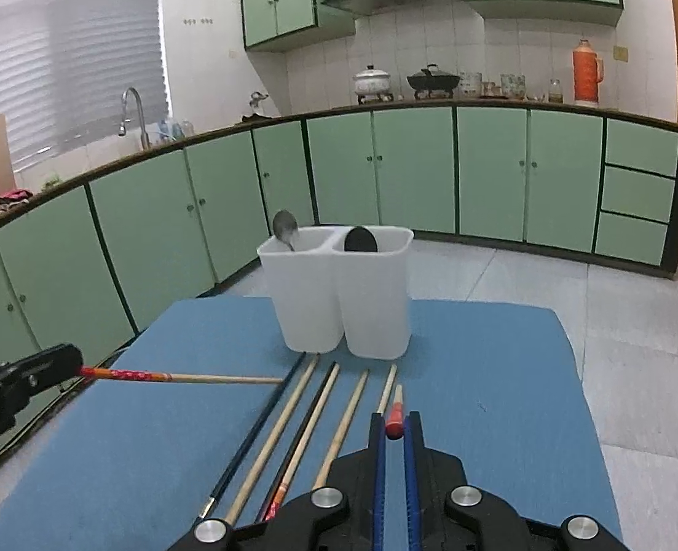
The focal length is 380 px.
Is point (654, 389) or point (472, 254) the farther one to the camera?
point (472, 254)

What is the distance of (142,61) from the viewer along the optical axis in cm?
174.6

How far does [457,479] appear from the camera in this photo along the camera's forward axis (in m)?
0.07

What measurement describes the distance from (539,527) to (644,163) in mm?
1890

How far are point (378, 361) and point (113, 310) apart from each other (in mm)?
1422

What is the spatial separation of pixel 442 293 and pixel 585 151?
976 mm

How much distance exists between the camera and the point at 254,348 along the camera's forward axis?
17.67 inches

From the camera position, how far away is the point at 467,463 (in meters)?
0.25

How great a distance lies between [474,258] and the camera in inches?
71.57

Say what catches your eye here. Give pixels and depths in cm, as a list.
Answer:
- bins (375, 296): 35.4 cm

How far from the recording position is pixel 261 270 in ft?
6.67

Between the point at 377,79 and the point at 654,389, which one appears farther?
the point at 377,79

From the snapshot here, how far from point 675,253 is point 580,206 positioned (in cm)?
56.4

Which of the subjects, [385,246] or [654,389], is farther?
[654,389]

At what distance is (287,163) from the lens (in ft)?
7.18

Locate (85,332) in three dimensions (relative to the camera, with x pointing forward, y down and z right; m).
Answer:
(1.285, 0.187, -1.053)

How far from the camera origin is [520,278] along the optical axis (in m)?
1.57

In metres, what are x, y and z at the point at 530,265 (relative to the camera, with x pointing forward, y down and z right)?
(1.663, -0.066, 0.918)
